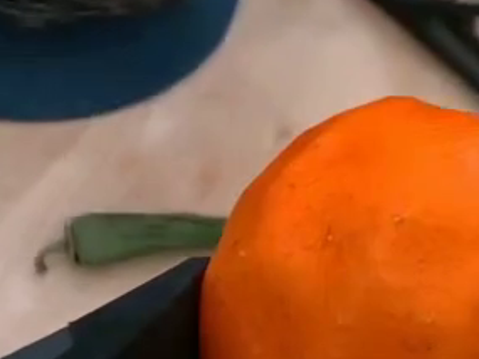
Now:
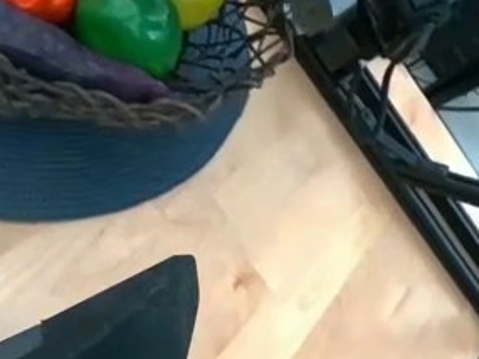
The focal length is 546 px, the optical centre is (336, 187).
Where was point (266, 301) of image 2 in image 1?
hidden
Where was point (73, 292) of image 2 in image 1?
[138, 169]
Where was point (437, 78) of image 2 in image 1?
out of view
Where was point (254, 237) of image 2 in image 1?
[285, 97]
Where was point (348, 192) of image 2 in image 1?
[366, 40]
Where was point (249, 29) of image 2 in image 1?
out of view
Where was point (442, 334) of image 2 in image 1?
out of view
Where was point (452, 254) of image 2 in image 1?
out of view
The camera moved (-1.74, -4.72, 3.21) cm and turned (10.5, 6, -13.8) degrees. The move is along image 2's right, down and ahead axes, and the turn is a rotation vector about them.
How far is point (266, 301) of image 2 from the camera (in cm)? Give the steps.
In image 1: hidden, so can't triangulate
Depth ≈ 42.4 cm
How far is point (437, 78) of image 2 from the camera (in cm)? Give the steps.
In image 1: out of view, so can't triangulate
Depth ≈ 176.7 cm
